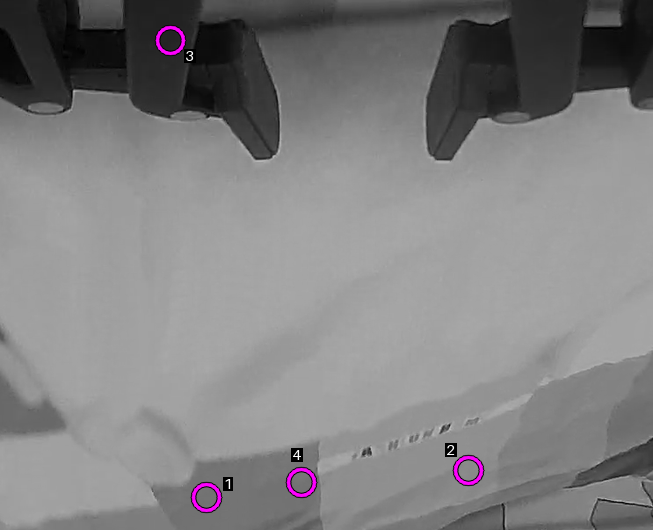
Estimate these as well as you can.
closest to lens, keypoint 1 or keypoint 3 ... keypoint 3
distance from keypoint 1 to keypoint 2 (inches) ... 13.8
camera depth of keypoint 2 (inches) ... 30.8
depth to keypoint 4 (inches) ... 25.3
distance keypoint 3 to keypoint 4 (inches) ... 24.4
